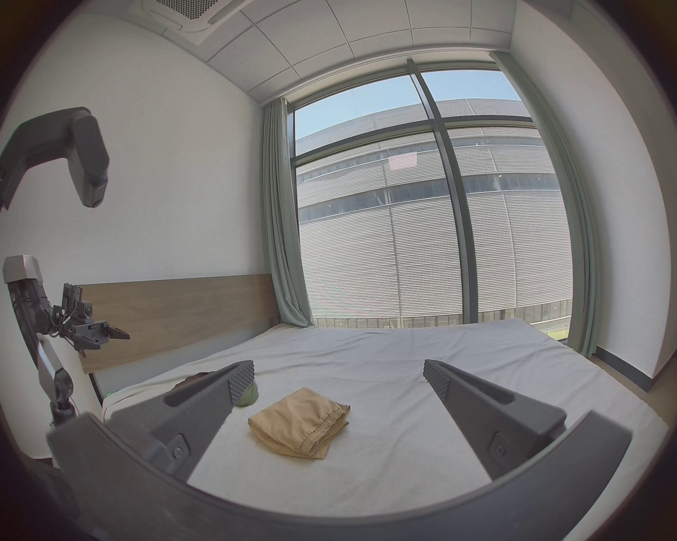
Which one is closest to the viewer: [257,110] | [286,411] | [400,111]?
[286,411]

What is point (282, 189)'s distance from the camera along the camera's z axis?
152.3cm

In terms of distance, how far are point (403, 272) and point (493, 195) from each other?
3.037 feet

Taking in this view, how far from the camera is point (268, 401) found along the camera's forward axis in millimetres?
562

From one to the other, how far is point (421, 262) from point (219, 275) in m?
1.510

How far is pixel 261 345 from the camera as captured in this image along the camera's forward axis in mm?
1098

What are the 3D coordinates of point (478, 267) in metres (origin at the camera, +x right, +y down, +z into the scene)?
(1.014, -0.028, 1.109)

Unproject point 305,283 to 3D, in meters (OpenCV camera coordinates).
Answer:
(-0.282, 0.102, 1.638)

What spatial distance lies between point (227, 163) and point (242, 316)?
1272mm

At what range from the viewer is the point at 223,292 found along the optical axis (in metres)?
1.152

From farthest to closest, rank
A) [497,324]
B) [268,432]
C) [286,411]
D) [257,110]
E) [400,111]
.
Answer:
1. [257,110]
2. [400,111]
3. [497,324]
4. [286,411]
5. [268,432]

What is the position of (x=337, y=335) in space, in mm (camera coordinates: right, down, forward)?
(1, 450, 1251)

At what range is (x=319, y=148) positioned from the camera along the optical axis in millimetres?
1580

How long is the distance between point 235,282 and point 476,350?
1.584 metres

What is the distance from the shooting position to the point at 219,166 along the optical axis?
3.915 ft

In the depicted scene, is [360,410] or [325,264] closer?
[360,410]

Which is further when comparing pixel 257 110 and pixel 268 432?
pixel 257 110

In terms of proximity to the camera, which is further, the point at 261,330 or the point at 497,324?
the point at 261,330

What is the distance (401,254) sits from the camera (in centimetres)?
139.1

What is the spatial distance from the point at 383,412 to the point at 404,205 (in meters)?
1.387

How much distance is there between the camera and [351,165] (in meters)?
1.533

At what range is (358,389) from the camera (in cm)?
61.4

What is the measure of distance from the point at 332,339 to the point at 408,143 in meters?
1.713
